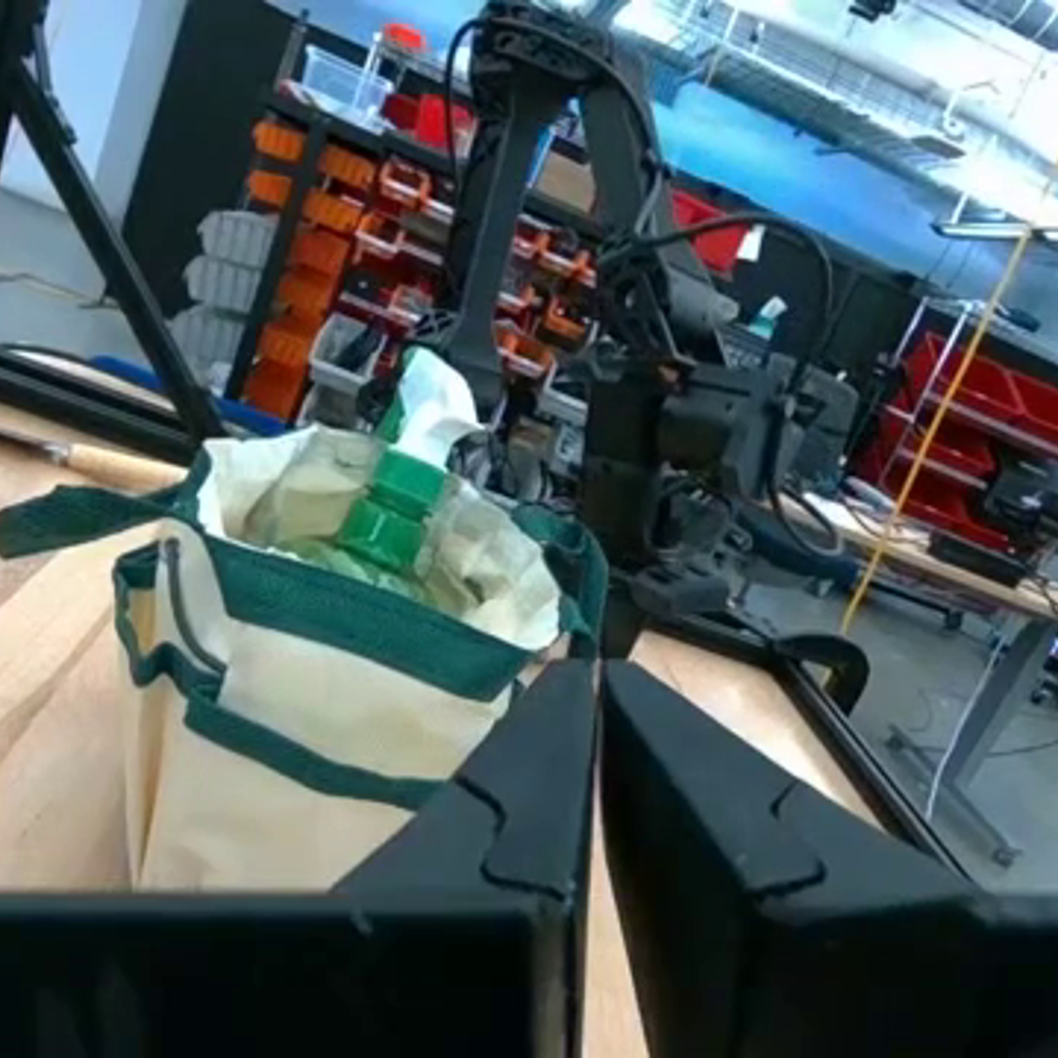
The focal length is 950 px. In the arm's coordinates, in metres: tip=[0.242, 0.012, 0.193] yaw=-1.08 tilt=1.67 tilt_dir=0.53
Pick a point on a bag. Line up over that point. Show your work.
Bag: pixel (324, 692)
Spot straight below the gripper: below the picture
Gap right in the picture ~ -0.033 m
Gap up in the picture ~ 0.123 m
Picture right, in the arm's axes = (cos(yaw), sin(yaw)) = (cos(-1.08), sin(-1.08)) = (0.471, -0.882)
Picture up, in the arm's axes = (-sin(yaw), cos(yaw)) = (0.882, 0.471)
Move = gap right * picture right + gap up * picture up = -0.033 * (0.471, -0.882) + 0.123 * (0.882, 0.471) = (0.093, 0.087) m
Target = tip + move = (0.242, 0.012) + (0.093, 0.087) = (0.335, 0.099) m
Length of the move = sqrt(0.093**2 + 0.087**2) = 0.127 m
Lined up before moving (within 0.02 m)? 0.127 >= 0.02, so no
